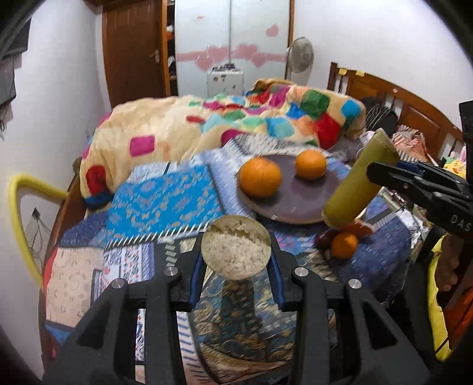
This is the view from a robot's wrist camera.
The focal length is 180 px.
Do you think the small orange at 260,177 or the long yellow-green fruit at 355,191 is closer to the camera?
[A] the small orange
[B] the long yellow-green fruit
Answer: [B]
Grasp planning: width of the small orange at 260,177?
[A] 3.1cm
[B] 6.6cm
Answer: [B]
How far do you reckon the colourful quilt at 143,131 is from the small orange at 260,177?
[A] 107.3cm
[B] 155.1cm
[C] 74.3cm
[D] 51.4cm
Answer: [D]
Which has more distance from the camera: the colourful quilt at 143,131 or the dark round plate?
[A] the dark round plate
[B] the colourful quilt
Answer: [B]
